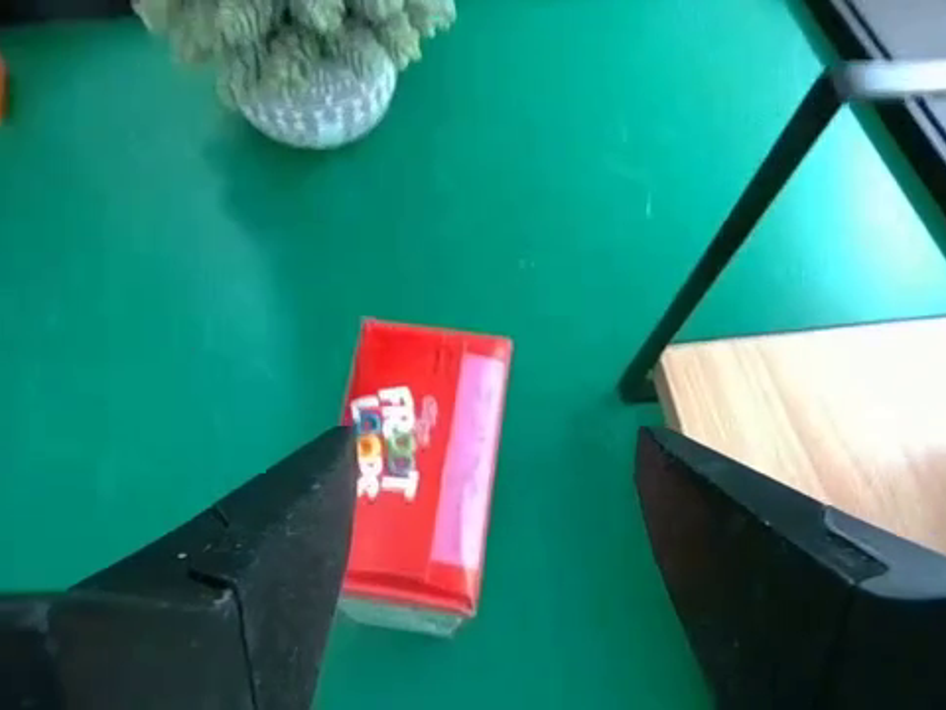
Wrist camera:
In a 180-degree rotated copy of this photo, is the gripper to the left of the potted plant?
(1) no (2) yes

(2)

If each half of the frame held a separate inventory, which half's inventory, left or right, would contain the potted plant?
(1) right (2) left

(2)

